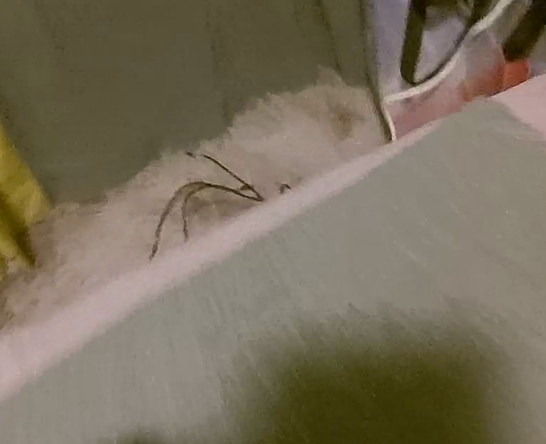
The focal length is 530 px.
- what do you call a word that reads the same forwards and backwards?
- a palindrome
- What distance separates the white fluffy rug located at (x=73, y=258) from the camera? No need to be exact.
- 34 inches
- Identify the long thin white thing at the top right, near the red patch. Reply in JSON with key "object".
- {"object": "cord"}
- As seen in the photo, which lies farther from the camera: the point at (x=223, y=118) or the point at (x=196, y=261)?
- the point at (x=223, y=118)
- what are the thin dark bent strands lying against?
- the pale fluffy material
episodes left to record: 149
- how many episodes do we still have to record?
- 149 episodes
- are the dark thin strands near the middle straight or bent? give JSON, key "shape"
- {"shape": "bent"}
- Tell me the distance from the viewpoint to the point at (x=97, y=183). No need to be exact.
- 34 inches
- Roughly how far is the white fluffy rug located at (x=73, y=258) from the point at (x=135, y=34) in the actual scene? No need to be exact.
- 15 inches
